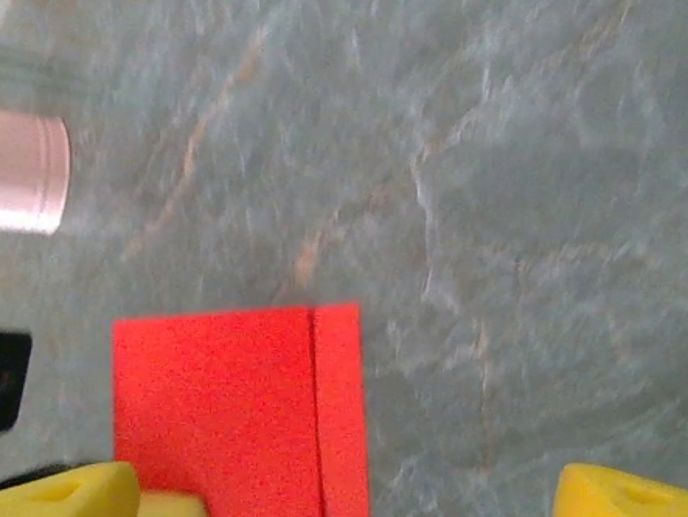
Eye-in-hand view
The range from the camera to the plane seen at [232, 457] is 21.9 cm.
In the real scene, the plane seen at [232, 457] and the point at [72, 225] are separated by 29.3 cm, point to point.
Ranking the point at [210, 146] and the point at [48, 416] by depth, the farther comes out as the point at [48, 416].
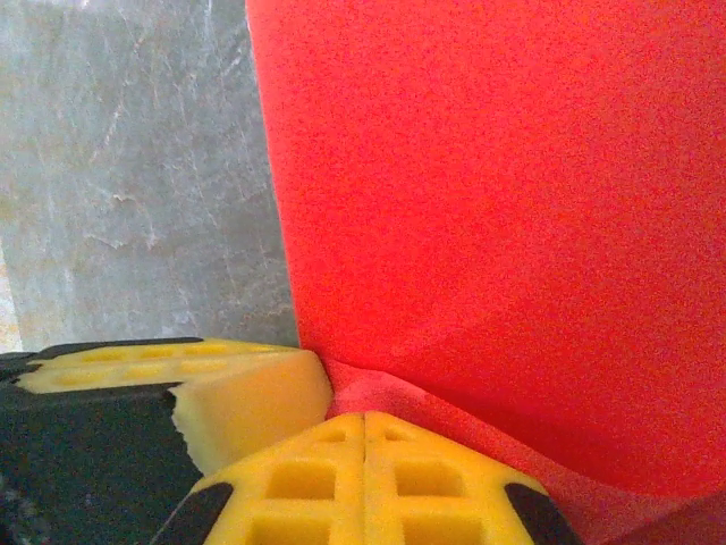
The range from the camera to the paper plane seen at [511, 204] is 7.0 cm.
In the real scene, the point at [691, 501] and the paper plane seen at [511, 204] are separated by 4.8 cm, point to point.
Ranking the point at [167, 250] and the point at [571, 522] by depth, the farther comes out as the point at [167, 250].
